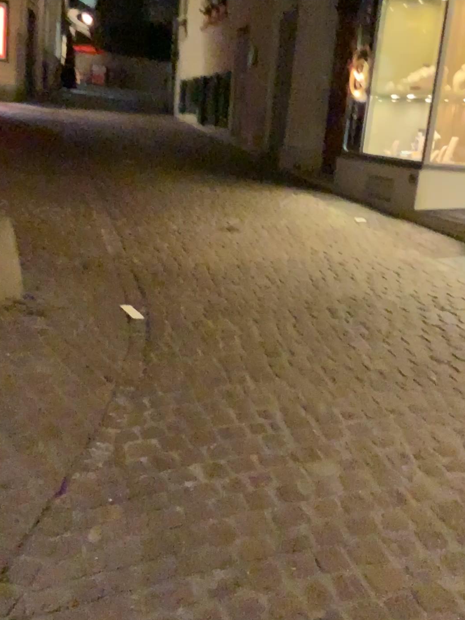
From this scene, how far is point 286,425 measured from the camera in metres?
2.69

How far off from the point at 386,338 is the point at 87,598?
2101mm

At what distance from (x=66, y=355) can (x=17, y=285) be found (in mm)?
712

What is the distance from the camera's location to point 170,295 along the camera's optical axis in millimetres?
4021

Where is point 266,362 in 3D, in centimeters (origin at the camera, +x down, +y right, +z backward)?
(24, 16, -322)

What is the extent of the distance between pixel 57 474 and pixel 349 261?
2.99m

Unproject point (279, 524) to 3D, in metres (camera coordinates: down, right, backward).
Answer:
(0.63, 0.14, -2.11)

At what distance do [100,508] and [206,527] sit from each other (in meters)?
0.35

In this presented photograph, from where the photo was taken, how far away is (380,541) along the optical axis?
6.68ft

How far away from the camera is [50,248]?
15.2 ft

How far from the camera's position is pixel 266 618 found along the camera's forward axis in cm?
177

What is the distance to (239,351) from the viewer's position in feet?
10.9

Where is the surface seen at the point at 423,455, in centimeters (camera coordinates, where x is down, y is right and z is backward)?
(51, 66, -248)

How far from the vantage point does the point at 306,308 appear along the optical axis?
12.8ft

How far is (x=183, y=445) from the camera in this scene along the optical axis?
8.41 ft

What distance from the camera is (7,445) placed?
98.4 inches
